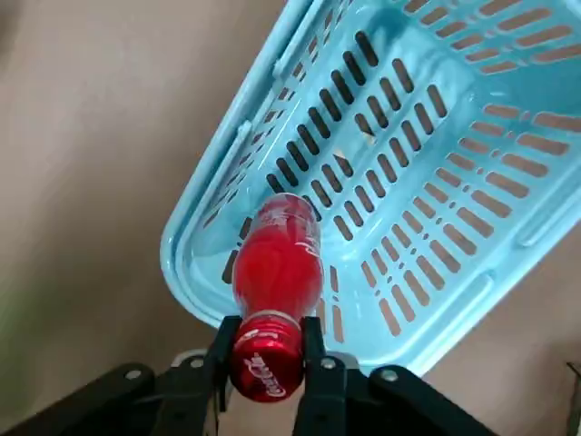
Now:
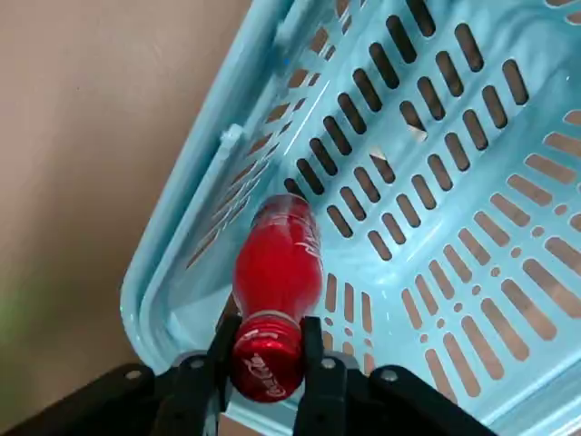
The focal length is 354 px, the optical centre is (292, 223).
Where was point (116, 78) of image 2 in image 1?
[131, 93]
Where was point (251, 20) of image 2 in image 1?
[260, 58]
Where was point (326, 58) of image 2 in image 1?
[300, 80]
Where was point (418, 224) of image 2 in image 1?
[372, 210]
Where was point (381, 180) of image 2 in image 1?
[343, 174]
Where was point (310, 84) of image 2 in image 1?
[288, 99]
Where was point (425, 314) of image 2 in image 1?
[378, 276]
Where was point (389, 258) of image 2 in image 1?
[351, 238]
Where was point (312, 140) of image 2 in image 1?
[288, 143]
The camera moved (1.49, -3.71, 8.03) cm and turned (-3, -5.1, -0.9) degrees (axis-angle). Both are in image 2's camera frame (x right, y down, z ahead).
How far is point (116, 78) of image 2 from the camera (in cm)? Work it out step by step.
Match in image 1: (131, 93)
Lens distortion: small
With the camera's turn undone = (131, 93) rotated by (3, 5.1, 0.9) degrees = (167, 74)
Disparity in x = 167 - 116 = 51 px
Pixels from centre = 167 - 292 = -125 px
Depth = (focal length * move right - pixels from centre * move ahead) / disparity = (354 * 1.49 - (-125) * 8.03) / 51 = (527.46 - (-1003.75)) / 51 = 1531.21 / 51 = 30.0 cm
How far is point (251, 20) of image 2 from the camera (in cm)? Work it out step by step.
Match in image 1: (260, 58)
Lens distortion: small
With the camera's turn undone = (260, 58) rotated by (3, 5.1, 0.9) degrees = (294, 35)
Disparity in x = 294 - 251 = 43 px
Pixels from centre = 294 - 292 = 2 px
Depth = (focal length * move right - pixels from centre * move ahead) / disparity = (354 * 1.49 - 2 * 8.03) / 43 = (527.46 - 16.06) / 43 = 511.4 / 43 = 11.9 cm
